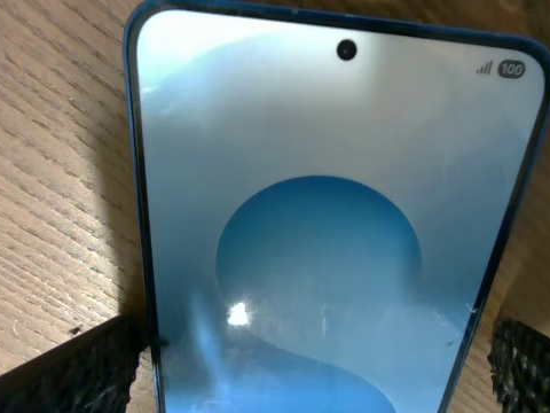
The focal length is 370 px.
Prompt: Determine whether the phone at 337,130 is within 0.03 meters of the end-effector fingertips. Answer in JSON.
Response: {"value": false}

